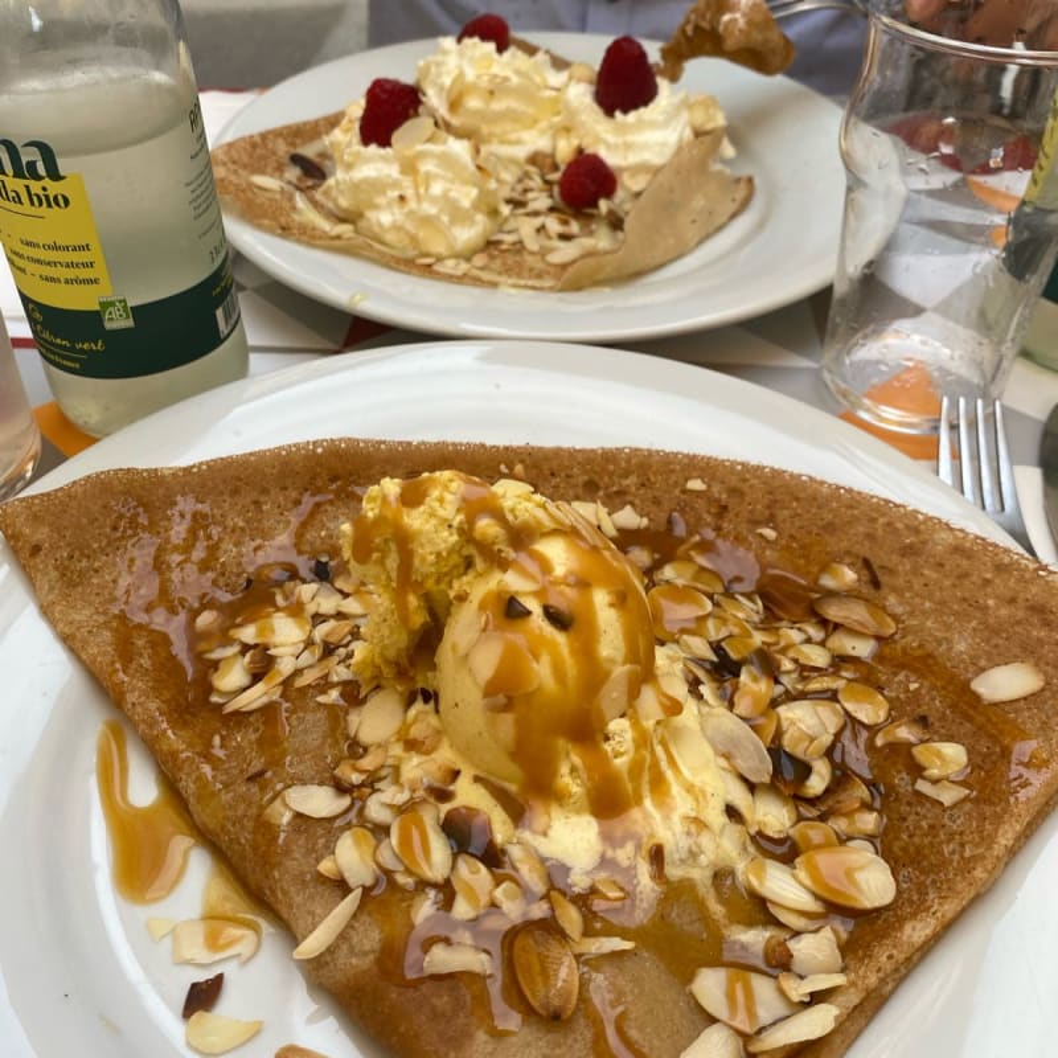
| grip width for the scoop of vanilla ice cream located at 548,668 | 48 mm |
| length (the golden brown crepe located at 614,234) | 181 mm |
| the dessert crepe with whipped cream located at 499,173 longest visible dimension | 189 mm |
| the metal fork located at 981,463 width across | 21 mm |
